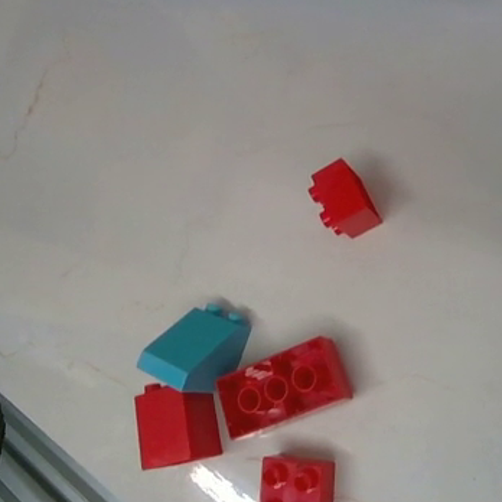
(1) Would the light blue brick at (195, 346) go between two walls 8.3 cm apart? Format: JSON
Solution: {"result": true}
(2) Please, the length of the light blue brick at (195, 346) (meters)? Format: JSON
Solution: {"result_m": 0.058}
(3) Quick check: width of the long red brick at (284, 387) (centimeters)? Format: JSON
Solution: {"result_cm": 3.1}
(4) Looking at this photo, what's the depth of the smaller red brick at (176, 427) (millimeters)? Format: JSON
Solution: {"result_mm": 293}
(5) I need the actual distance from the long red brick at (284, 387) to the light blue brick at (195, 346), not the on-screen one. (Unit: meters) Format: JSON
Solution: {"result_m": 0.051}
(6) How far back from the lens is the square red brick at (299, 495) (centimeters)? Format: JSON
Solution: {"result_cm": 26.7}
